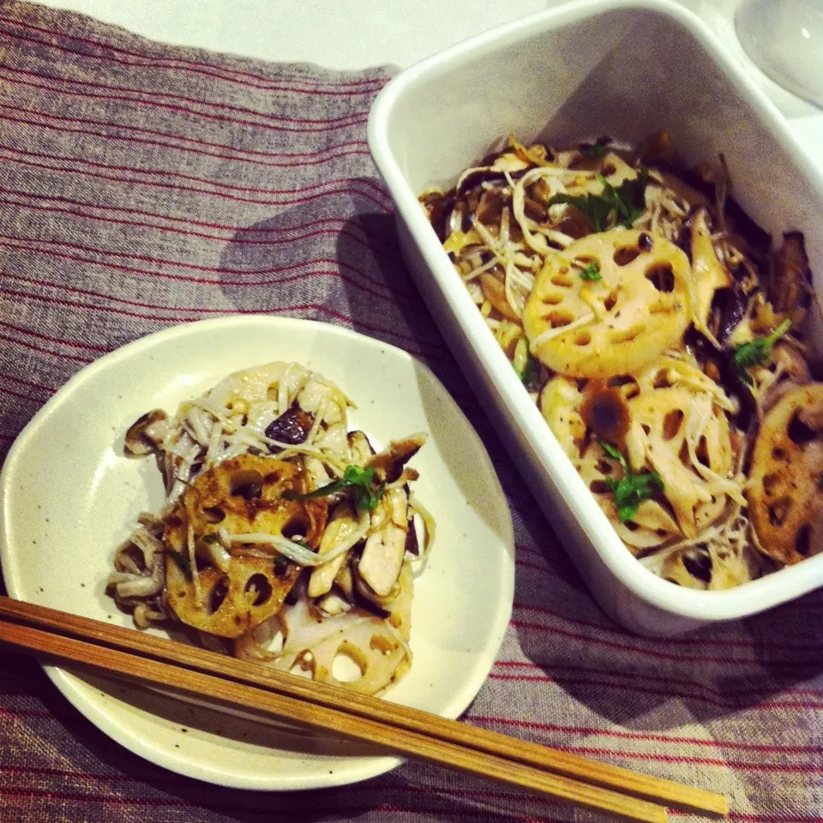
estimated depth of the sliced lotus root in bowl at pixel (237, 513) (centimeters) = 31
the chopped green garnish at pixel (352, 483) depth from viewpoint (centimeters) = 32
est. distance the cooked mushroom stem at pixel (705, 267) to the stir-fried vegetable dish at pixel (278, 530) (centimeters) = 16
3D distance between the chopped green garnish at pixel (352, 483) and the sliced lotus root in bowl at pixel (237, 513) (centimeters) = 4
camera-to-cooked mushroom stem at pixel (705, 267) distance (centimeters) = 34
lens-to-stir-fried vegetable dish at pixel (278, 530) distance (centimeters) = 31
